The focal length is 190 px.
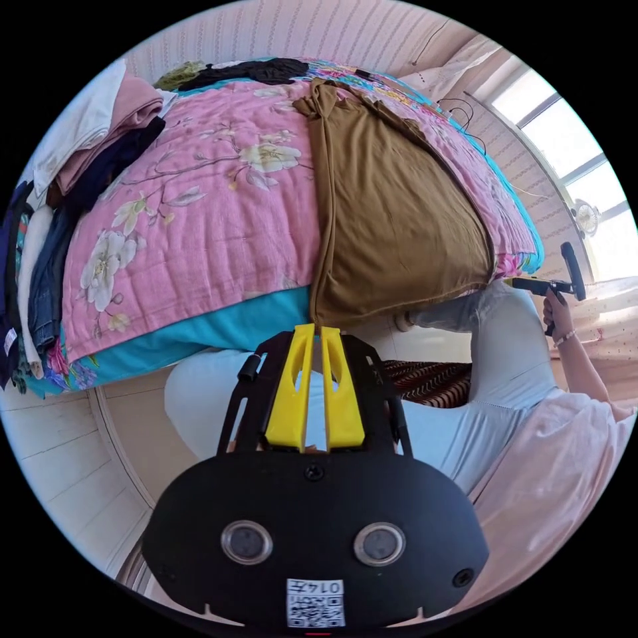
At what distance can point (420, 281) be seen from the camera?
252 mm

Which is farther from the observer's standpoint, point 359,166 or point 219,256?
point 359,166

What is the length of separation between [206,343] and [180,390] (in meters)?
0.06

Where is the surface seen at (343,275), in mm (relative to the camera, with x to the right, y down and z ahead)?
(26, -61, 216)

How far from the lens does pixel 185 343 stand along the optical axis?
0.638 feet

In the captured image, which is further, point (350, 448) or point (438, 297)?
point (438, 297)

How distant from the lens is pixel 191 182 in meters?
0.17

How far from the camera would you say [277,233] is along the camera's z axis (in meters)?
0.19

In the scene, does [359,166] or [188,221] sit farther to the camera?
[359,166]

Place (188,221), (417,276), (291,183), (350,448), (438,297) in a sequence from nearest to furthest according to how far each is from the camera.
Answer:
(350,448) → (188,221) → (291,183) → (417,276) → (438,297)

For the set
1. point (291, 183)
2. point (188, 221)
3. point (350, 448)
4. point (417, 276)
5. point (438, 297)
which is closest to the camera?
point (350, 448)

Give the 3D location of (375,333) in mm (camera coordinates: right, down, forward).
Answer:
(226, 28, 767)

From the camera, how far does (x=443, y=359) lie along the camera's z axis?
2.868 ft

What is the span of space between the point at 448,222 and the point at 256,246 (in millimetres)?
314

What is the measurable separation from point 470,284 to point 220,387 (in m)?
0.47

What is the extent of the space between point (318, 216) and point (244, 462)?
23.8 centimetres

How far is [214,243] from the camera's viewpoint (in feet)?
0.57

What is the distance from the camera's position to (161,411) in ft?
2.03

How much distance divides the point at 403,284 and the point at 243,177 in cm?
26.2

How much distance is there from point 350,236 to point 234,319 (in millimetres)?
168

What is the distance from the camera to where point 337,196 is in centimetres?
21.0

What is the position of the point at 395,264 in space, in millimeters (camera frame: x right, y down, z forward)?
(100, -83, 231)

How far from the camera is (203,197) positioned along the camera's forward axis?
0.568 ft
